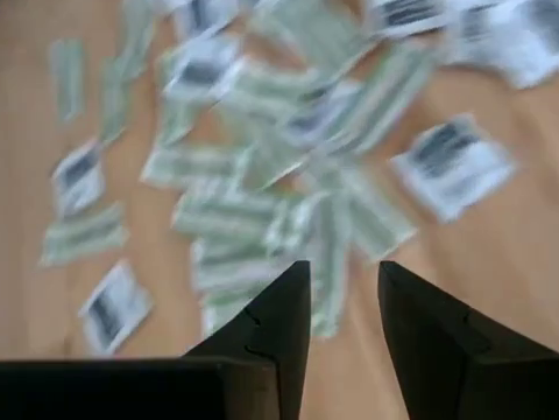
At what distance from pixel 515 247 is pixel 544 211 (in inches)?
0.96

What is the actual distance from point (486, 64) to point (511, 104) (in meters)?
0.029

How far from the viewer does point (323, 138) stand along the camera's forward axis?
24.6 centimetres

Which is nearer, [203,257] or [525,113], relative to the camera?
[525,113]

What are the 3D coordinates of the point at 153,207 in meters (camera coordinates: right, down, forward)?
(-0.095, -0.002, 0.297)

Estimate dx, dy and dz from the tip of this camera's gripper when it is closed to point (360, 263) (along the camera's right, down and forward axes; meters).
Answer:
(0.028, 0.013, 0.112)

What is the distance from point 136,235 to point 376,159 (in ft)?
0.619

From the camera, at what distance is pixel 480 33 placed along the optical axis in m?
0.215

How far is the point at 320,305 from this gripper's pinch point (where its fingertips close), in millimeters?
119

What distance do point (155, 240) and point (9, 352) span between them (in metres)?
0.165

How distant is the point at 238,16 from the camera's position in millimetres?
305

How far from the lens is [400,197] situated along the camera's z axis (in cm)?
21.8

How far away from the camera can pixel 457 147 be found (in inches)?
8.18

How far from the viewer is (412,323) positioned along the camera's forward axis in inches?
2.97

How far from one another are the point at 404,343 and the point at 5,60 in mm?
521

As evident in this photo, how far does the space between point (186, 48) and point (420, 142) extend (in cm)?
21.2

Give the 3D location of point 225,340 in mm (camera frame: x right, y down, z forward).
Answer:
(-9, 22, 64)

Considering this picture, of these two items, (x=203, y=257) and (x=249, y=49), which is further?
(x=249, y=49)

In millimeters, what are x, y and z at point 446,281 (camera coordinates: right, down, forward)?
(91, 39, 198)

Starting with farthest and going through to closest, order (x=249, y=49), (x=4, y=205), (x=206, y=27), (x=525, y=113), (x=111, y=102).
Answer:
(x=4, y=205)
(x=111, y=102)
(x=206, y=27)
(x=249, y=49)
(x=525, y=113)

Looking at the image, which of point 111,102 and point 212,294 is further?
point 111,102

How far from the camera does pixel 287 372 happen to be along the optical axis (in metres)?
0.066

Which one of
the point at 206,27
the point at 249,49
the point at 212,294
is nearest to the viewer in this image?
the point at 212,294

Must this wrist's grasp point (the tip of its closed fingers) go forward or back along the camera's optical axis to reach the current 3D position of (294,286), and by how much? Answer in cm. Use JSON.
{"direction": "back", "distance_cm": 2.1}

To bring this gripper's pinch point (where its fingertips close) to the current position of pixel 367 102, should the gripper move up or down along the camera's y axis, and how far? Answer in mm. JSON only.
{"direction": "up", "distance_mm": 88}

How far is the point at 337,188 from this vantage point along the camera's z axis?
234 millimetres

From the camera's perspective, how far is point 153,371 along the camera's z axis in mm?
36
